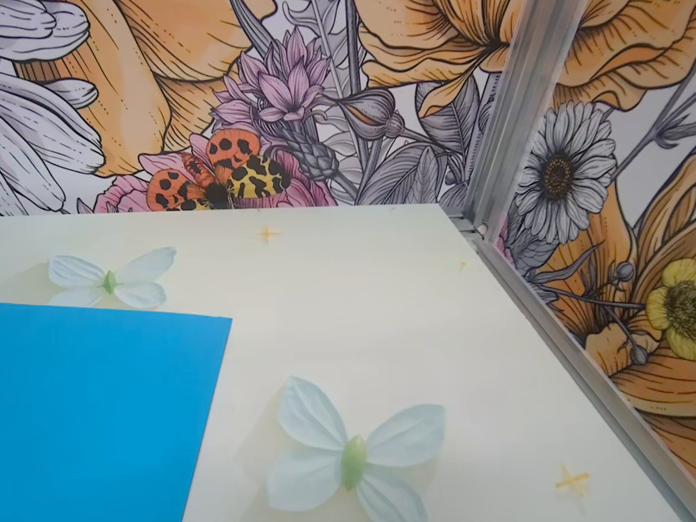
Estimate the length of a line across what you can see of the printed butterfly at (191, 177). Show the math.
True size ≈ 13.4 cm
Edges: (147, 190), (265, 157)
Apparent size = √((265 − 147)² + (190 − 157)²) = 123 px
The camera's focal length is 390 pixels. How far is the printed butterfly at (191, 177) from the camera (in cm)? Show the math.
Depth = focal length × true size / apparent size = 390 × 13.4 / 123 = 42.5 cm
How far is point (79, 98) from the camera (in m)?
0.366
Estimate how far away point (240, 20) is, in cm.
35.5
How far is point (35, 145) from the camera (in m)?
0.383
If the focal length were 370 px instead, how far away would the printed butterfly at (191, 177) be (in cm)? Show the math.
Depth = focal length × true size / apparent size = 370 × 13.4 / 123 = 40.3 cm
